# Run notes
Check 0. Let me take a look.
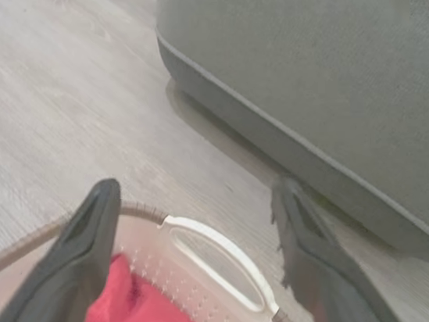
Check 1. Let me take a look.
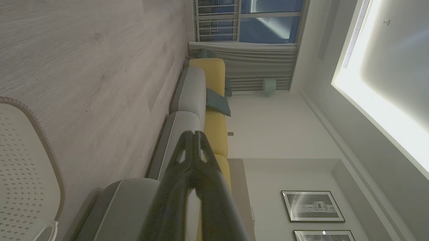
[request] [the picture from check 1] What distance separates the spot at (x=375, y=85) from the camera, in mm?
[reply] ~3049 mm
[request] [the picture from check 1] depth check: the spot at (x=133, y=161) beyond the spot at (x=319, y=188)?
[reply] no
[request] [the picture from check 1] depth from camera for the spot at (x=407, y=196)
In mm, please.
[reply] ~2334 mm
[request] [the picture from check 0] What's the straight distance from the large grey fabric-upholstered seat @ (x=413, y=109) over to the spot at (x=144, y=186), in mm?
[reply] ~358 mm
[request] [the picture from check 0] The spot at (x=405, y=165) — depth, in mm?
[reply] ~448 mm
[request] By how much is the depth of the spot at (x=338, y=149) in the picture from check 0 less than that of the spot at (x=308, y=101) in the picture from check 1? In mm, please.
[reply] 3781 mm
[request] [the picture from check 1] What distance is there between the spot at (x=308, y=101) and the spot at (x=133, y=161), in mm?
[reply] ~3967 mm
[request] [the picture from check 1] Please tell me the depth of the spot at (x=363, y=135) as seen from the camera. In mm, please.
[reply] ~3090 mm
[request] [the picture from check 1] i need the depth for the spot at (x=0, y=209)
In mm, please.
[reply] ~397 mm
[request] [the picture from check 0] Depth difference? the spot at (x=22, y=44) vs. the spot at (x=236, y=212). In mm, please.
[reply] ~112 mm
